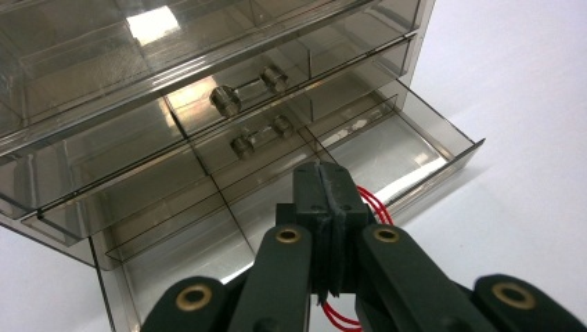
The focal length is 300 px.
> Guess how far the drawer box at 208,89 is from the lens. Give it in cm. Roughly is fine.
13 cm.
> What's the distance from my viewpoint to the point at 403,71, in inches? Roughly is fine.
8 in.
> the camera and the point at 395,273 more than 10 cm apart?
No.
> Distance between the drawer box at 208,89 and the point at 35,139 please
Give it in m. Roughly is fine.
0.07 m.
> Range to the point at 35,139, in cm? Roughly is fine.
11 cm.
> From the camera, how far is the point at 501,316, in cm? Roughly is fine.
5 cm.
